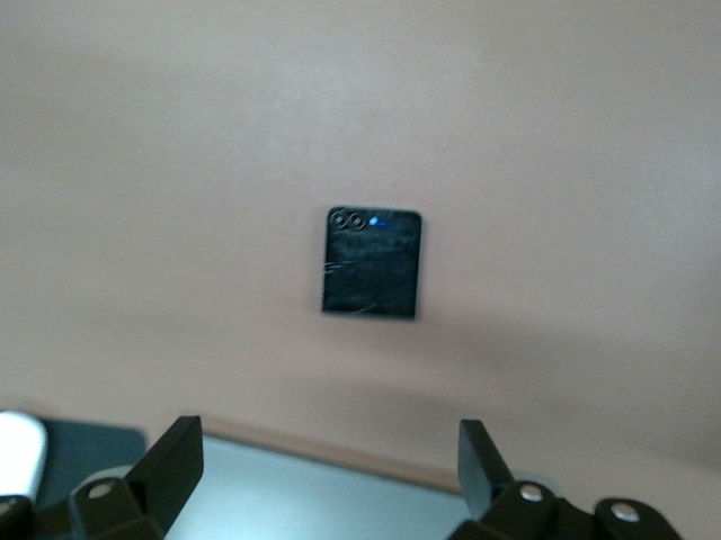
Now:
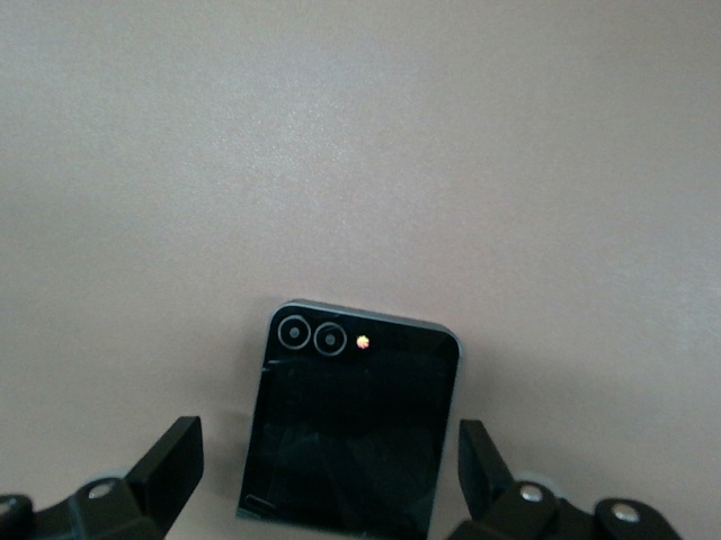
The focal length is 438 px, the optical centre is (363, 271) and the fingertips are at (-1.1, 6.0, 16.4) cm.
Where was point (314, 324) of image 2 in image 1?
[348, 214]
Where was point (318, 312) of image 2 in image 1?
[350, 208]
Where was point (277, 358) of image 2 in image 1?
[331, 232]
